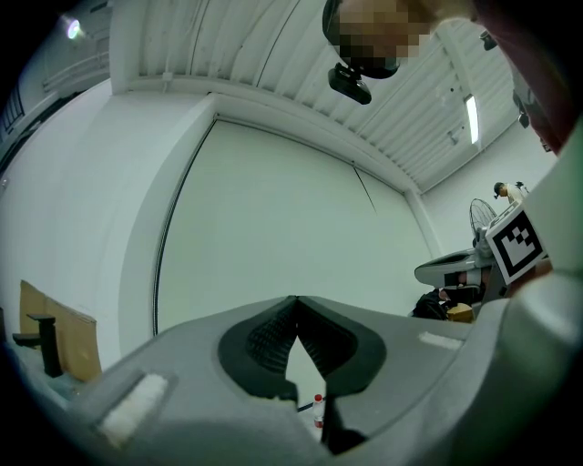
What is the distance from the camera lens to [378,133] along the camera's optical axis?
1.526 meters

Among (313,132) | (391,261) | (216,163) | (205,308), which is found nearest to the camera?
(205,308)

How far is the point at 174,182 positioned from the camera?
562 millimetres

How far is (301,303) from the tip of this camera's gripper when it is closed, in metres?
0.013

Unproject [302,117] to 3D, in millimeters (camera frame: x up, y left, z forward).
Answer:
(1165, -112, 1178)

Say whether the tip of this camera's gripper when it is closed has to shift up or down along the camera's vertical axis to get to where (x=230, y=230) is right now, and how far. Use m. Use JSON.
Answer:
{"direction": "up", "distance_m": 0.054}

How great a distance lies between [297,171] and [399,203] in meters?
1.993

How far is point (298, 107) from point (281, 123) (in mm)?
275

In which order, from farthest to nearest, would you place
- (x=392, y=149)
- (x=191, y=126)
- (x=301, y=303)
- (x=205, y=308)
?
1. (x=392, y=149)
2. (x=191, y=126)
3. (x=205, y=308)
4. (x=301, y=303)

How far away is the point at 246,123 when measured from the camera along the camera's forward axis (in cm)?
106.6

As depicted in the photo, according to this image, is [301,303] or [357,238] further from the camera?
[357,238]

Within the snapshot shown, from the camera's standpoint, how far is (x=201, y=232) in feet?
1.891

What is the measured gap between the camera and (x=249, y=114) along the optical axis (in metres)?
1.026

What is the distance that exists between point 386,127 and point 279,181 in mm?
1869

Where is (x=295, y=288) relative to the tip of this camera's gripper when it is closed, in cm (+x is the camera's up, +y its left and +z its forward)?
(-23.7, -1.0, 54.5)

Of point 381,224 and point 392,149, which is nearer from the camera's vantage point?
point 381,224

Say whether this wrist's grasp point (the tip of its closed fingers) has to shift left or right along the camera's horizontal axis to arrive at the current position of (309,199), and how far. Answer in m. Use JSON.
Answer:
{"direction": "right", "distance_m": 0.117}

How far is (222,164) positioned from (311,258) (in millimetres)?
817

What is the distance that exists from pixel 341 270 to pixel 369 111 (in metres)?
1.911

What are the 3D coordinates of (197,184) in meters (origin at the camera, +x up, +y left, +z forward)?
(0.261, 0.529, 0.659)

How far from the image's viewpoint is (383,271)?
3.349ft

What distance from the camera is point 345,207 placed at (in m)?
1.141

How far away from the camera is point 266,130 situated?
3.791 ft

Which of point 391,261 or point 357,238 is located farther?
point 391,261

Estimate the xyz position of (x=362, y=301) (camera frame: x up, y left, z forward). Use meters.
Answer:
(-0.469, -0.462, 0.792)

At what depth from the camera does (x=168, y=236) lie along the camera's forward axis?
0.500 m

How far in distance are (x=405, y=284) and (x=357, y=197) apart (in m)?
1.030
